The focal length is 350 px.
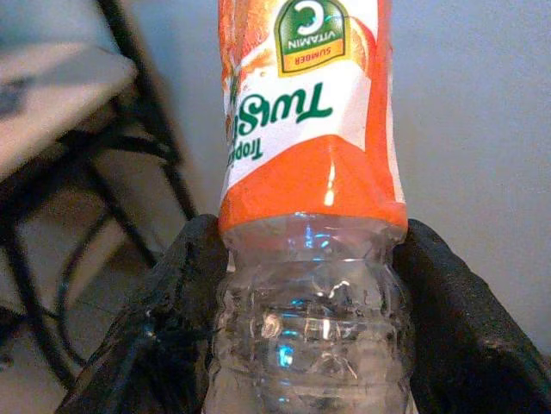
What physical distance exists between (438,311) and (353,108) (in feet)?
0.15

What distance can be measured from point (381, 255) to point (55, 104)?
0.42 meters

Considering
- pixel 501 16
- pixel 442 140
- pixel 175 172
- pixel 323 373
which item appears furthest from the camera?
pixel 175 172

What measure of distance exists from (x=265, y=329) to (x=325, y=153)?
38 mm

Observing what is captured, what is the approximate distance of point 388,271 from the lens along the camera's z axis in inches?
3.00

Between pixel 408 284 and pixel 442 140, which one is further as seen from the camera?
pixel 442 140

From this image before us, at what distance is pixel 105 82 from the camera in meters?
0.41

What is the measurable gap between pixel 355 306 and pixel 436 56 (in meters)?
0.41

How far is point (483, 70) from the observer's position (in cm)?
39.0

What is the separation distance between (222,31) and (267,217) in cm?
6.3

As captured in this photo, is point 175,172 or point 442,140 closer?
point 442,140

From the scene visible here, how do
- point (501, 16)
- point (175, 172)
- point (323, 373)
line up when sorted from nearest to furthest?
point (323, 373), point (501, 16), point (175, 172)

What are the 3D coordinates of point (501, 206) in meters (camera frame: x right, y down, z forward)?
(0.333, 0.004, 0.509)

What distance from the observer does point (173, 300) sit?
0.06 metres

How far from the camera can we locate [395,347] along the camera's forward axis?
0.07 meters

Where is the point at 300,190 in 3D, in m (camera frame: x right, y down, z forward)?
(0.005, -0.003, 0.073)

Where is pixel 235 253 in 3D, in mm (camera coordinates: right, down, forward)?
(-9, 12, 82)

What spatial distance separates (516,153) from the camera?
446mm

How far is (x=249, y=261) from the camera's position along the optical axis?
0.256ft

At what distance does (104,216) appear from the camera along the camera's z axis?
84.2 centimetres

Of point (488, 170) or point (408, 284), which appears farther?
point (488, 170)

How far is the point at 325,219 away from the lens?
2.82 inches
